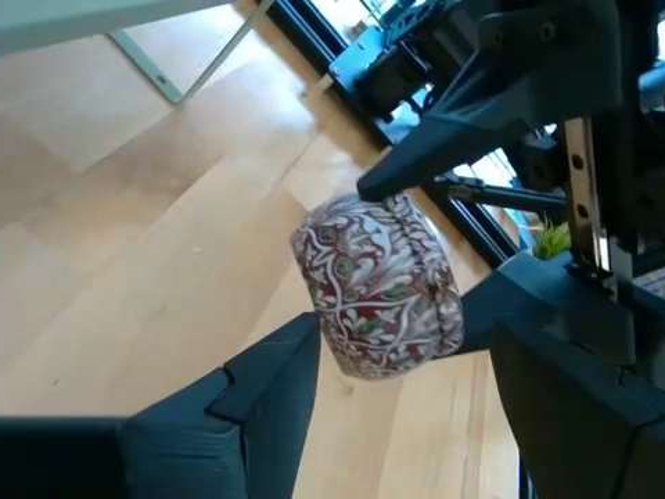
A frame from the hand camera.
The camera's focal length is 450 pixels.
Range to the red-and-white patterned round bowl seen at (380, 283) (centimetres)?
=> 12.5 cm from the camera.
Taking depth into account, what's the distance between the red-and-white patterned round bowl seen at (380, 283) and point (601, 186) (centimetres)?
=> approx 10.2 cm
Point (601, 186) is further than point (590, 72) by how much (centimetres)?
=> Something like 4.0 cm.
